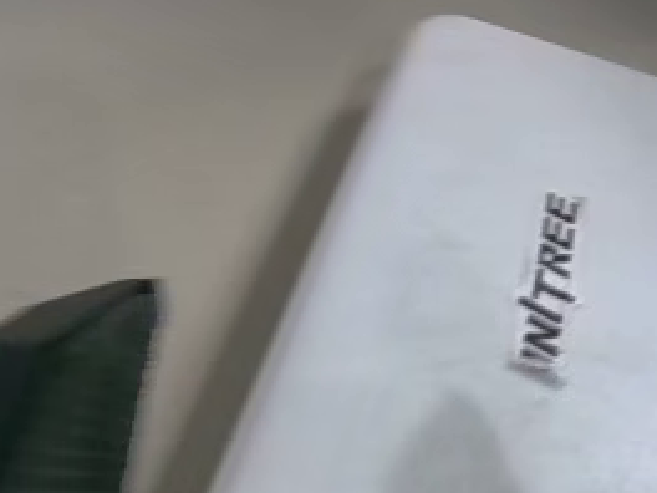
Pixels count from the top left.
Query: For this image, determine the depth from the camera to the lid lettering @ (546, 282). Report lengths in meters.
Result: 0.167 m
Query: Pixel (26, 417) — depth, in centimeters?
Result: 7.0 cm
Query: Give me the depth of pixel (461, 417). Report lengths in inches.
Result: 5.6 in
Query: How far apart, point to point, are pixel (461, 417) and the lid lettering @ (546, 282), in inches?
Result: 1.4 in
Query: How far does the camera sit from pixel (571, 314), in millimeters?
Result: 162 mm
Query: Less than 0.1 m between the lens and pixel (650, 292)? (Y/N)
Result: N
